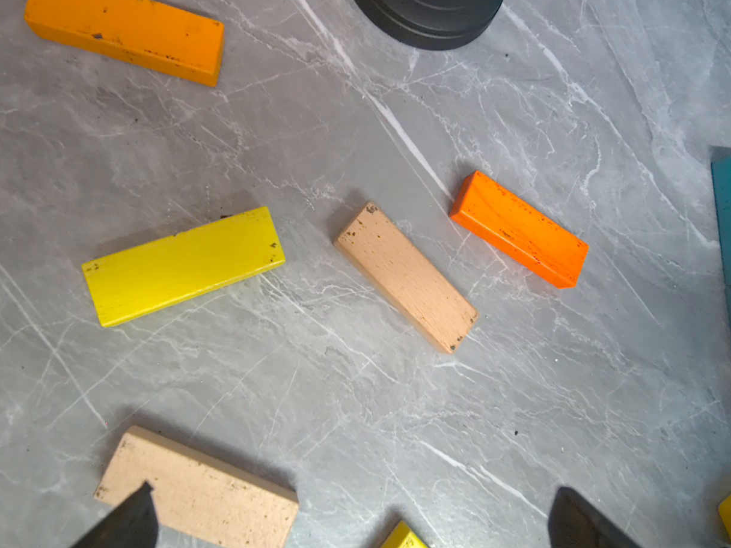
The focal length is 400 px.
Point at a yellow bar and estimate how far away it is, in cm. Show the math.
Pixel: (162, 272)
Edges: (174, 236), (194, 296)
Apparent size = √((194 - 174)² + (296 - 236)²) = 63 px
Real size ≈ 2.9 cm
Depth = focal length · real size / apparent size = 400 · 2.9 / 63 = 18.4 cm
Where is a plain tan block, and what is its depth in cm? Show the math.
Pixel: (214, 503)
Edges: (111, 460), (289, 529)
Apparent size = √((289 - 111)² + (529 - 460)²) = 191 px
Real size ≈ 8.8 cm
Depth = focal length · real size / apparent size = 400 · 8.8 / 191 = 18.4 cm
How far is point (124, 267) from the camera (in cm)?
18.9
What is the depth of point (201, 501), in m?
0.188
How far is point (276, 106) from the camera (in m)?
0.230
